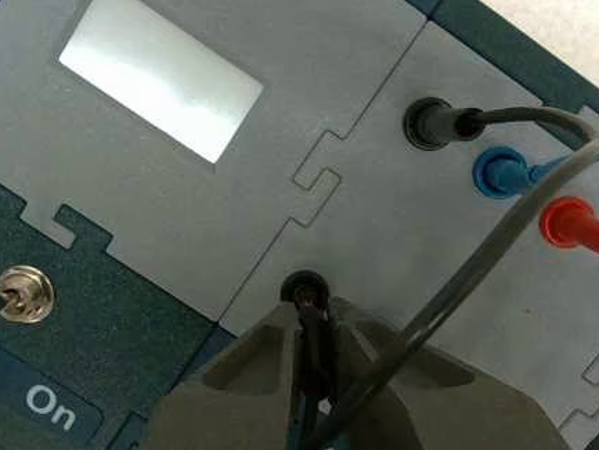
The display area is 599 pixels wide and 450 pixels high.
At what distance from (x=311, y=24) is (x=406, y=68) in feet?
0.086

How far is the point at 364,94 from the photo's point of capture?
151 millimetres

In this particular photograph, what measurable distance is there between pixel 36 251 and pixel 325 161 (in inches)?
3.28

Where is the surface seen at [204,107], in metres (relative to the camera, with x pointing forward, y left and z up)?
(0.152, 0.025, 0.031)

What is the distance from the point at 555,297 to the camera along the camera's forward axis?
0.163 metres

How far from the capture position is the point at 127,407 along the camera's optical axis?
0.557 feet

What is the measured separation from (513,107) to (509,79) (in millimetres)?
13

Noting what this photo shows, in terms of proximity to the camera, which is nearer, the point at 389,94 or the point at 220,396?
the point at 220,396

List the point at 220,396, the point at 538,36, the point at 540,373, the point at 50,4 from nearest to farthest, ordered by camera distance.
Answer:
the point at 220,396
the point at 50,4
the point at 540,373
the point at 538,36

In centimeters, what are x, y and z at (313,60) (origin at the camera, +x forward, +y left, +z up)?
(14.9, -0.3, 4.2)

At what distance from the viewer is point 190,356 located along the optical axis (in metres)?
0.166

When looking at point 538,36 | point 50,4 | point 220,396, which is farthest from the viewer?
point 538,36

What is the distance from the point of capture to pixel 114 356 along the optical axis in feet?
0.546

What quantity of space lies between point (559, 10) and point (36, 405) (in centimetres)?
22.9

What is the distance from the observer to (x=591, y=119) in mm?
153

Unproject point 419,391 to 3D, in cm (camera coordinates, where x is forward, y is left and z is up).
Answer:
(8.9, -1.8, -2.5)

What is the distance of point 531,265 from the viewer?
0.161 m

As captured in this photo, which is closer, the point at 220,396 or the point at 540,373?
the point at 220,396

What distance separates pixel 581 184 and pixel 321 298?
0.245 ft

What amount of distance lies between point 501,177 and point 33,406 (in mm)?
146

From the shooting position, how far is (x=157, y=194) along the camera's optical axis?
0.514 ft

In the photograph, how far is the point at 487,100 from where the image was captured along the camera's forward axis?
5.95 inches

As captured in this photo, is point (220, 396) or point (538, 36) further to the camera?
point (538, 36)
